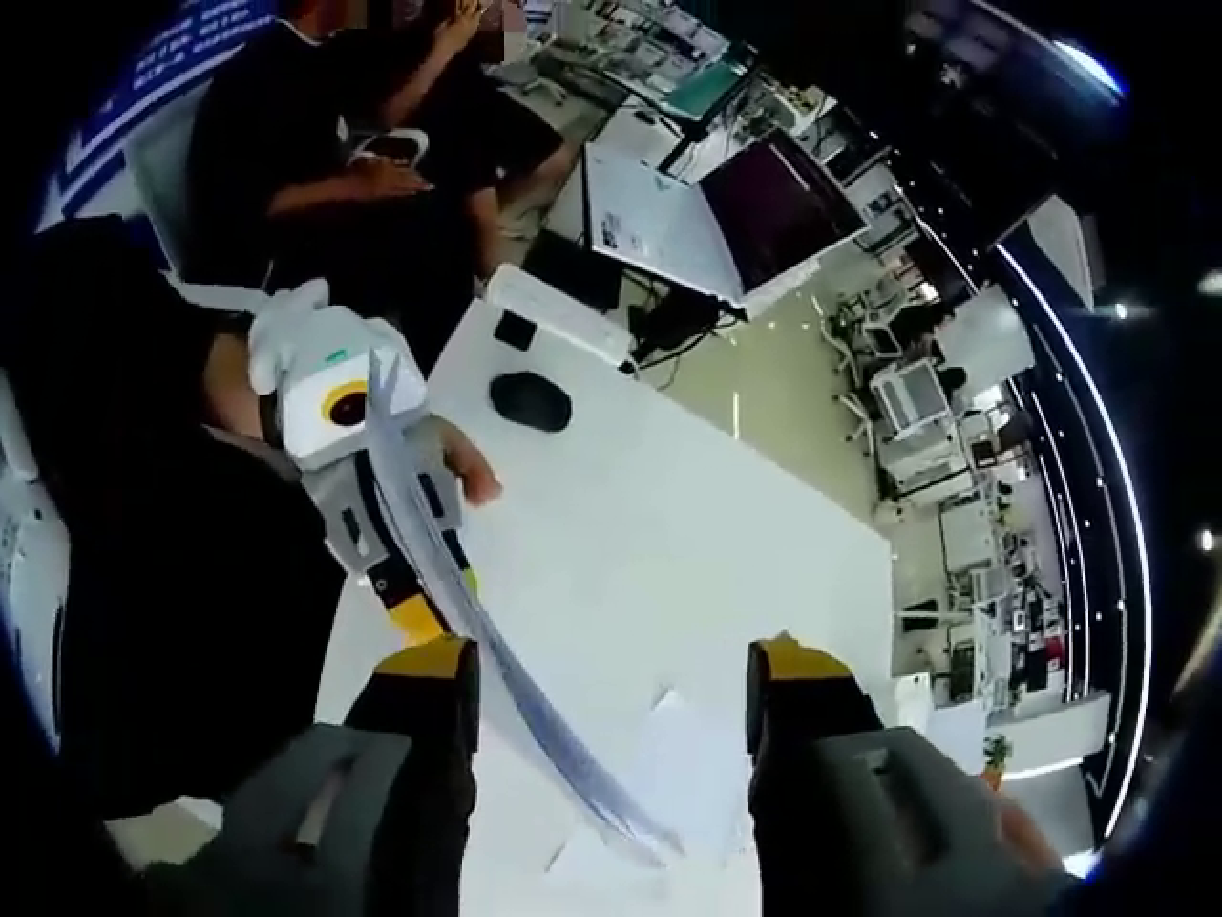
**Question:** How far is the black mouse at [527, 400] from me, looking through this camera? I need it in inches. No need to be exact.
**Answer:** 18in

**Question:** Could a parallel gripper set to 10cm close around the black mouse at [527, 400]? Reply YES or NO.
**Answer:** YES

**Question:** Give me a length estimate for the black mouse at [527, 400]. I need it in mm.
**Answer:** 104mm

